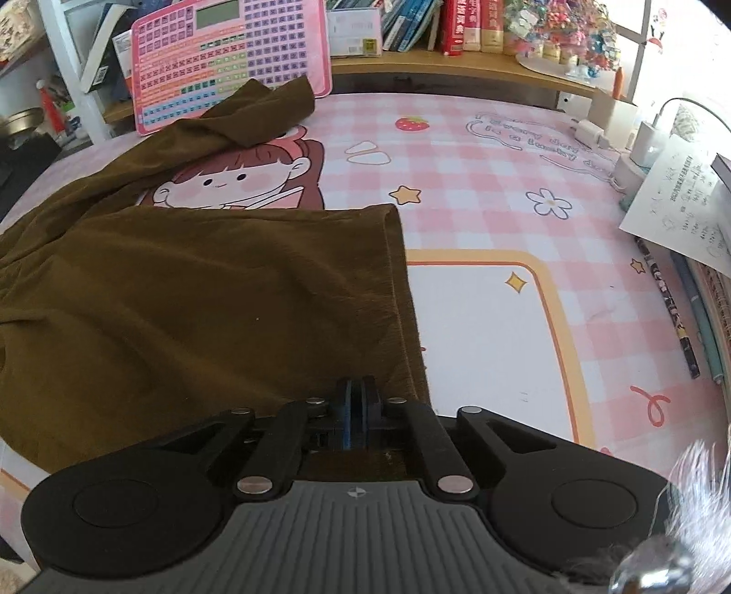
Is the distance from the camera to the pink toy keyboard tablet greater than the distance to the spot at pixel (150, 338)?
Yes
